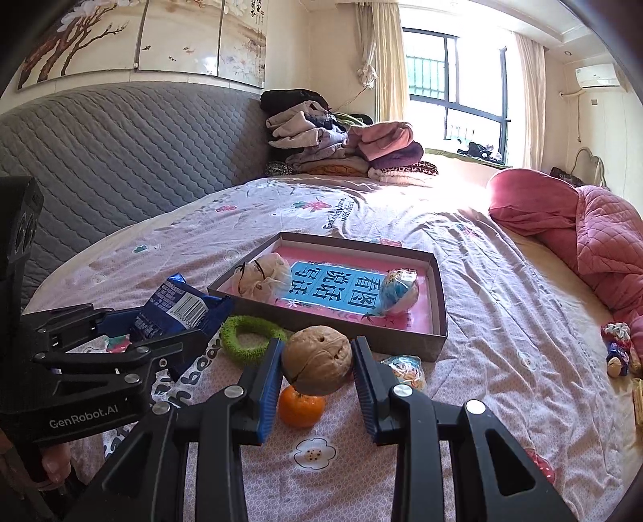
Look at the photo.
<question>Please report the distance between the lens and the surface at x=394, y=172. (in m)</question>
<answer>approximately 1.154 m</answer>
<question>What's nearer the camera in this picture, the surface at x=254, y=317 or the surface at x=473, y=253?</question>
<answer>the surface at x=254, y=317</answer>
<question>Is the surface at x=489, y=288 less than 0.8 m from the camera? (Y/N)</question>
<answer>Y</answer>
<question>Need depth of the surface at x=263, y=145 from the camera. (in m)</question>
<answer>approximately 1.299 m</answer>
